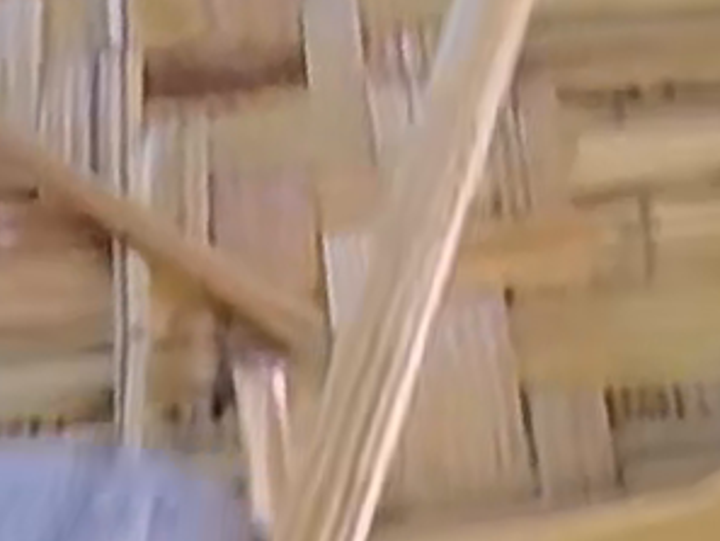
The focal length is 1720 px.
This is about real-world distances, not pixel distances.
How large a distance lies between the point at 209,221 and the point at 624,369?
12.5 centimetres

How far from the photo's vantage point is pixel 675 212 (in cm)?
47.8

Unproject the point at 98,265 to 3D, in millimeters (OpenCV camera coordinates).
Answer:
(-72, -2, 486)

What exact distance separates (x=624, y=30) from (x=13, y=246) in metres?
0.185

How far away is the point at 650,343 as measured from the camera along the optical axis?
46.3cm

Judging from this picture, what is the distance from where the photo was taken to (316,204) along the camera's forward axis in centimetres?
49.3

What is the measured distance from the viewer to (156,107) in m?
0.511

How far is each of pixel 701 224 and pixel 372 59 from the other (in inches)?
4.35

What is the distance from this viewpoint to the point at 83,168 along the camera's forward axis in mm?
493

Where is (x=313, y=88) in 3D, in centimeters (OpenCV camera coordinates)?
(-1.4, -5.4, 51.2)

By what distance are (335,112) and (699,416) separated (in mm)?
138

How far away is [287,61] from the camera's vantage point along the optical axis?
0.516 meters

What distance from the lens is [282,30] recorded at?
0.517 m

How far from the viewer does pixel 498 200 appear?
1.537ft

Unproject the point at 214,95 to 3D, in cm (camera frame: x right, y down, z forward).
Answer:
(-4.3, -5.2, 51.2)

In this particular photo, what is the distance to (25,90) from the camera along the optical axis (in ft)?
1.678
